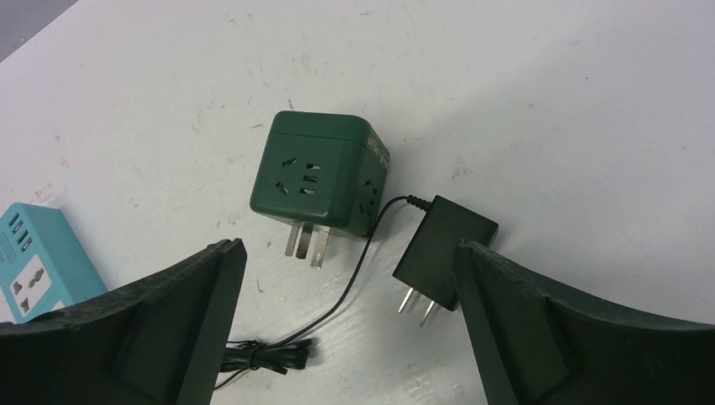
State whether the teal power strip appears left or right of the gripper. left
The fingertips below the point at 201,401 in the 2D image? no
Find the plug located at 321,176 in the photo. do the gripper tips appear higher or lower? lower
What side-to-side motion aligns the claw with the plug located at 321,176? left: 1.3 centimeters
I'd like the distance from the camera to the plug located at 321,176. approximately 17.9 centimeters
